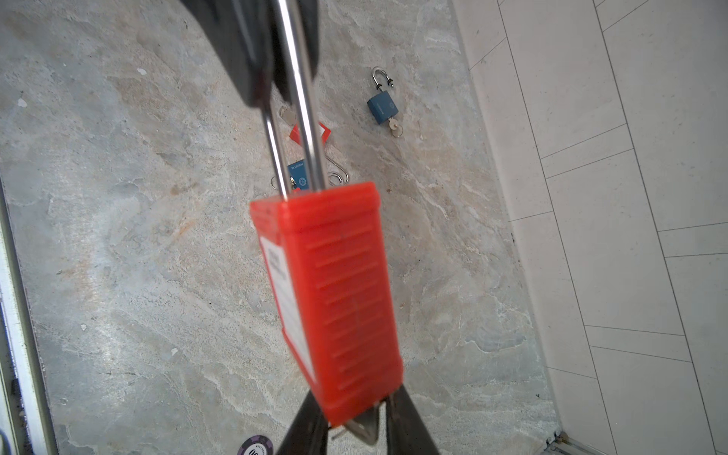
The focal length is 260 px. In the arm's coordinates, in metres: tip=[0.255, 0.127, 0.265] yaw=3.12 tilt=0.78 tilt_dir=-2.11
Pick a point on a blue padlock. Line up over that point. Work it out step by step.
Blue padlock: at (383, 107)
Going straight down, the gripper lands at: (256, 326)
Gap right in the image ~ 0.175 m
Gap up in the image ~ 0.322 m
Image right, in the arm's axes = (cos(yaw), sin(yaw)) = (cos(3.12), sin(3.12)) = (-1.000, 0.022)
Image up, in the arm's axes = (-sin(yaw), cos(yaw)) = (-0.022, -1.000)
Move = gap right * image right + gap up * image up = 0.175 * (-1.000, 0.022) + 0.322 * (-0.022, -1.000) = (-0.182, -0.318) m
Target = tip + move = (0.255, 0.127) + (-0.182, -0.318) = (0.073, -0.191) m
Distance to move = sqrt((-0.182)**2 + (-0.318)**2) = 0.366 m
Already lined up (within 0.02 m)? 0.366 >= 0.02, so no
